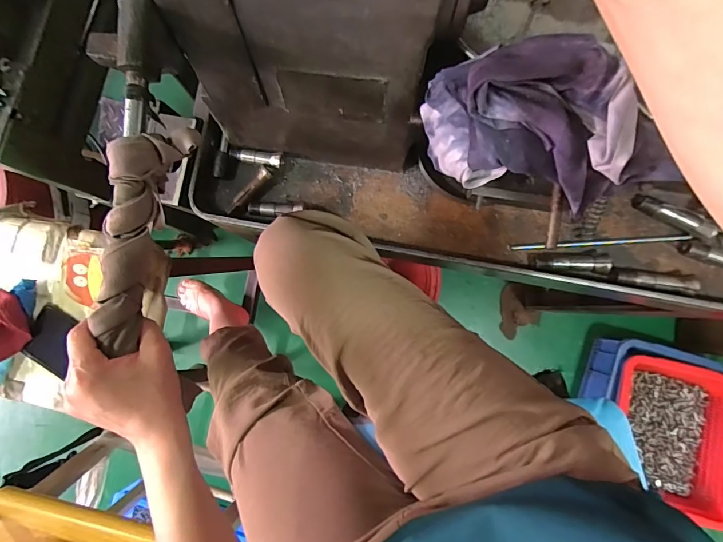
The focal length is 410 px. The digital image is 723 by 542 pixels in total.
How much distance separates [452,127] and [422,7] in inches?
3.24

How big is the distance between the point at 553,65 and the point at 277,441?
1.399 feet

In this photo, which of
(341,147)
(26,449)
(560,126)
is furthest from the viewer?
(26,449)

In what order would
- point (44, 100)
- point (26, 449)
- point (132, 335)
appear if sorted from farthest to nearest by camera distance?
point (26, 449) → point (44, 100) → point (132, 335)

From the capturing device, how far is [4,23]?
51.1 centimetres

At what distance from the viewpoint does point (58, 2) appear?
47.9 centimetres

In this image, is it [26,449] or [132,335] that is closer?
[132,335]

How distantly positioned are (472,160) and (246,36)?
202 millimetres

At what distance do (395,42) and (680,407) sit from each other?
112.5cm

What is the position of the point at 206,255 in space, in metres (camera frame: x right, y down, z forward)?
(-0.489, -0.050, 1.244)

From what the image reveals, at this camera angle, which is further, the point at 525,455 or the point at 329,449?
the point at 329,449

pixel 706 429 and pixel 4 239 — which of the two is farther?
pixel 706 429

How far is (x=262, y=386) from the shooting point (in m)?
0.544

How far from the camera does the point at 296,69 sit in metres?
0.349

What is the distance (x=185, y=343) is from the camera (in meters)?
1.221

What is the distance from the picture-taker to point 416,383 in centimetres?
35.5

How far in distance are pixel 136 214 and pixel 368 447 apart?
334mm

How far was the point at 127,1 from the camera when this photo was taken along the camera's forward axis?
0.286 meters

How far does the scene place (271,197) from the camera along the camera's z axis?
1.732 feet

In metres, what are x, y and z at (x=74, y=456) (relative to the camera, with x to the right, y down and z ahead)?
(-0.482, 0.312, 0.641)

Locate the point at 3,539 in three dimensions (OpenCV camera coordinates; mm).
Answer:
(-456, 342, 476)

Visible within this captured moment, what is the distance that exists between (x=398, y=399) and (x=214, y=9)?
343mm

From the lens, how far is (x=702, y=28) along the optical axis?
16.1 centimetres
